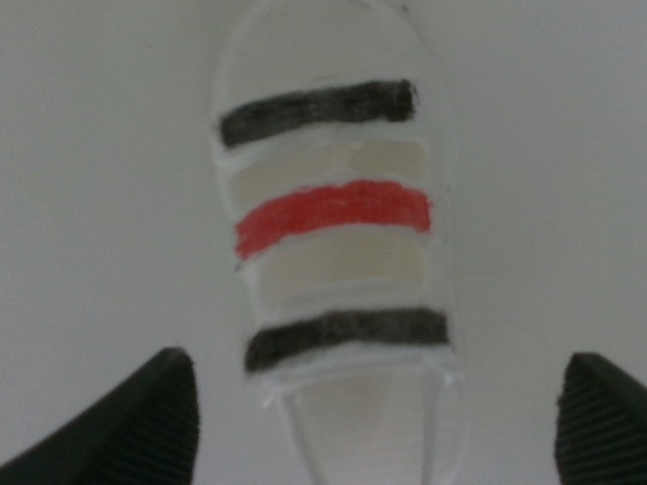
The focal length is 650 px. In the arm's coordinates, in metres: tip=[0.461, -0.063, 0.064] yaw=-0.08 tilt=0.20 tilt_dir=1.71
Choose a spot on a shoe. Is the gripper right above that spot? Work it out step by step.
Shoe: pixel (335, 239)
Where the gripper would land: (372, 335)
Offset right in the picture: about -0.009 m
Offset up in the picture: about 0.023 m
Picture right, in the arm's axes = (cos(yaw), sin(yaw)) = (cos(-0.08), sin(-0.08)) = (0.997, -0.080)
Picture up, in the arm's axes = (-sin(yaw), cos(yaw)) = (0.080, 0.997)
Move = offset right * picture right + offset up * picture up = -0.009 * (0.997, -0.080) + 0.023 * (0.080, 0.997) = (-0.007, 0.024) m
Target = tip + move = (0.461, -0.063) + (-0.007, 0.024) = (0.454, -0.039) m
Distance to move = sqrt((-0.007)^2 + 0.024^2) = 0.025 m
Lined up (within 0.02 m)? 0.025 >= 0.02, so no
